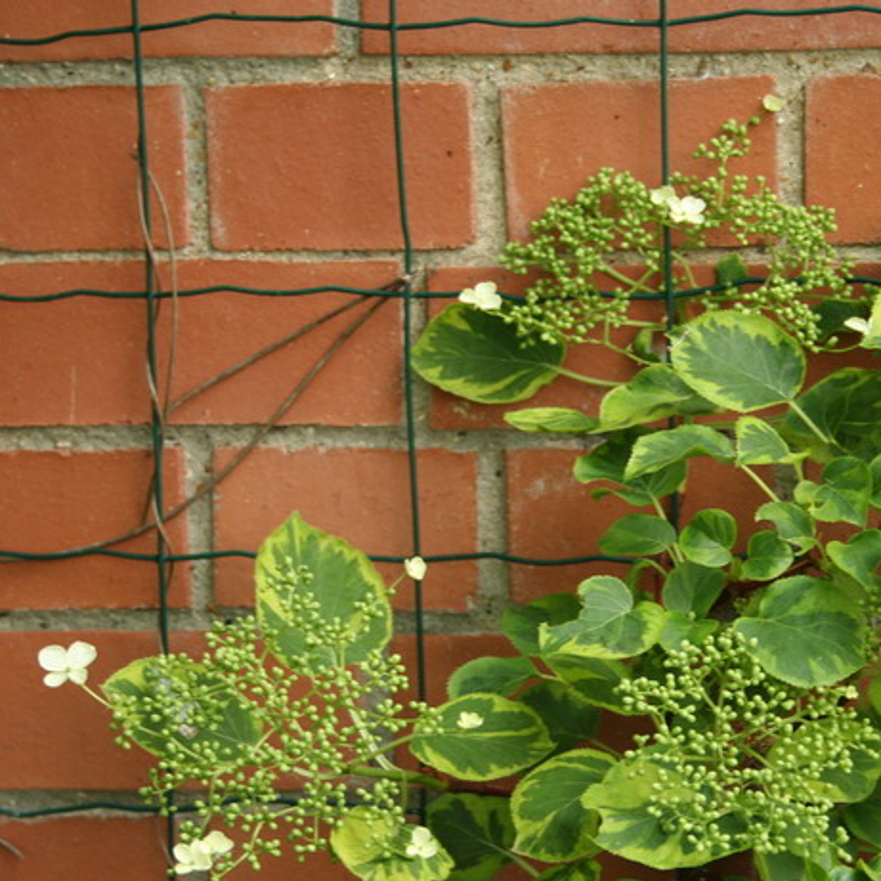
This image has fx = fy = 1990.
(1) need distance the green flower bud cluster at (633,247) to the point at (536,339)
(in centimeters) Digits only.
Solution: 4.9
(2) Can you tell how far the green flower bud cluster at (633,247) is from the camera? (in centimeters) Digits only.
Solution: 73.1
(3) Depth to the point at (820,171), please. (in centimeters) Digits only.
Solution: 73.9
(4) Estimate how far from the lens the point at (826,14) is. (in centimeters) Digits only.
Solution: 73.5
